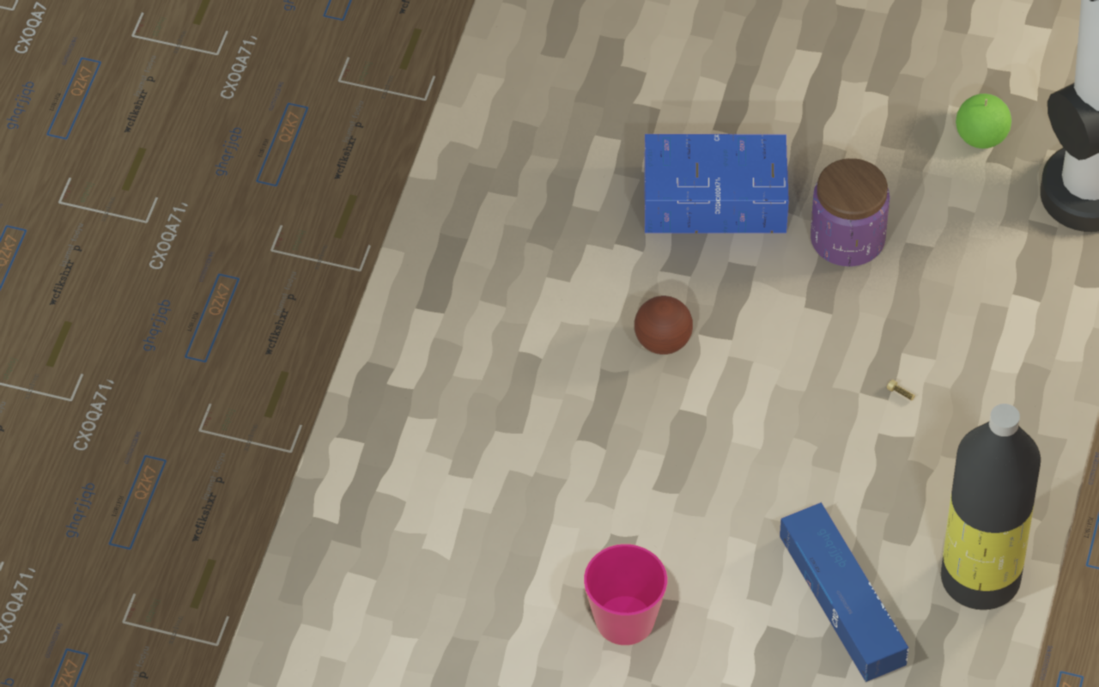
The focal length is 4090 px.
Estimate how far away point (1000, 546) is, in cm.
432.4
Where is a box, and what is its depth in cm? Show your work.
Location: (716, 183)
Edges: (645, 183), (787, 183)
Apparent size = 787 - 645 = 142 px
Real size ~ 16.3 cm
Depth = focal length * real size / apparent size = 4090 * 16.3 / 142 = 469.5 cm
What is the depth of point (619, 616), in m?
4.333
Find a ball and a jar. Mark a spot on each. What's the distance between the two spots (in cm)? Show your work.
Ball: pixel (663, 325), depth ~ 457.5 cm
Jar: pixel (850, 212), depth ~ 461.1 cm
Difference across the image ~ 24.7 cm
Depth difference = 461.1 - 457.5 = 3.6 cm
Total distance = sqrt(difference across the image**2 + depth difference**2) = sqrt(24.7**2 + 3.6**2) = 25.0 cm
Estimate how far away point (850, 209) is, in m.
4.613
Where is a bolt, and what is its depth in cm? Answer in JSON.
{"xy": [900, 390], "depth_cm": 458.4}
